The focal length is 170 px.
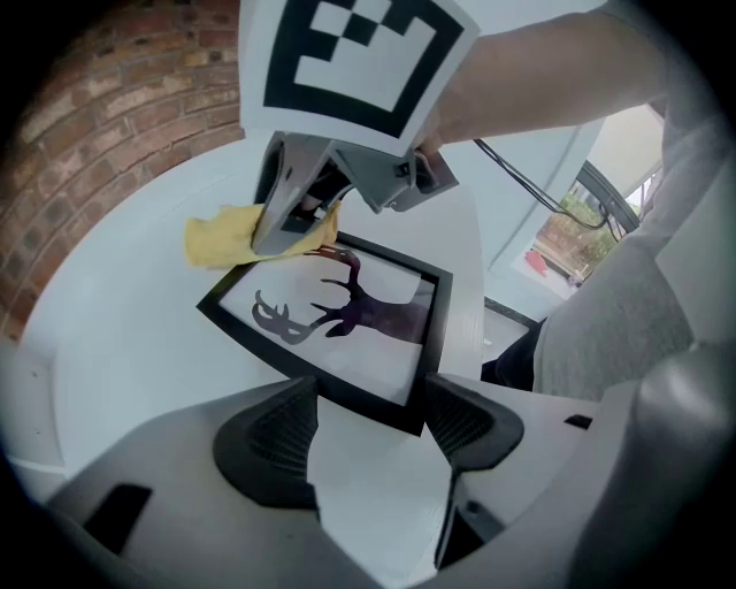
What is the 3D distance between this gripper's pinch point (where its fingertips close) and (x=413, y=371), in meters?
0.03

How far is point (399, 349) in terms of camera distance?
0.419 feet

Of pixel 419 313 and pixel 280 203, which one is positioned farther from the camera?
pixel 419 313

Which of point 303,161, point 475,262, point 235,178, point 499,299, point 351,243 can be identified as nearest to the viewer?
point 303,161

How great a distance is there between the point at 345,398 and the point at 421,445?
0.06 metres

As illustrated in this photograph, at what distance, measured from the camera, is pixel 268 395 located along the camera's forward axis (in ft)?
0.16

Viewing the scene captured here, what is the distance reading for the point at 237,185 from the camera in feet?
0.92

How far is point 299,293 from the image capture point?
0.14m

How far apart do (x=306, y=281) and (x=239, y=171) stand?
447mm

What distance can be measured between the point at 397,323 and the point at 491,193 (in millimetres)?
888

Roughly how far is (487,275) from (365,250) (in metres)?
1.12

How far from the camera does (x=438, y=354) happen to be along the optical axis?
0.411 ft

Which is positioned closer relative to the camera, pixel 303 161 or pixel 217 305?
pixel 303 161

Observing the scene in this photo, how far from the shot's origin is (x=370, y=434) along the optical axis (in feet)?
0.31

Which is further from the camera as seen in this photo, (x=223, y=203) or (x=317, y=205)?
(x=223, y=203)

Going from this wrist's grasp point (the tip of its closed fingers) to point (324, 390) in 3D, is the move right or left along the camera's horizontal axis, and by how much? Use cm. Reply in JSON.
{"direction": "left", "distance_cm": 3.7}

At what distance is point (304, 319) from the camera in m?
0.13

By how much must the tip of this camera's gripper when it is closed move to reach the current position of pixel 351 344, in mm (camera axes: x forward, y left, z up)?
(16, 21, 15)

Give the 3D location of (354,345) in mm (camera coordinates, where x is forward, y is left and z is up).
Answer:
(125, 11, -39)

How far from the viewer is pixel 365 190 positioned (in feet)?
0.32

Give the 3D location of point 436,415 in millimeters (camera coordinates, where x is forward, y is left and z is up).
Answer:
(61, -28, -51)

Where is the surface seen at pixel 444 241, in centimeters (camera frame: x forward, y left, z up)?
(23.1, -10.7, 7.4)

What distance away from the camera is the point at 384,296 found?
15.5cm

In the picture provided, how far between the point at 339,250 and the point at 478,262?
0.612 feet

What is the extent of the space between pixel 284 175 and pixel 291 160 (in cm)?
1.2

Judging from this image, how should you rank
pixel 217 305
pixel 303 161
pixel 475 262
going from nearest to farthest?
pixel 303 161, pixel 217 305, pixel 475 262

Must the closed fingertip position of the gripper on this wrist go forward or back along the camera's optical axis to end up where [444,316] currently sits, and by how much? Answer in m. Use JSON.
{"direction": "forward", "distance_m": 0.036}
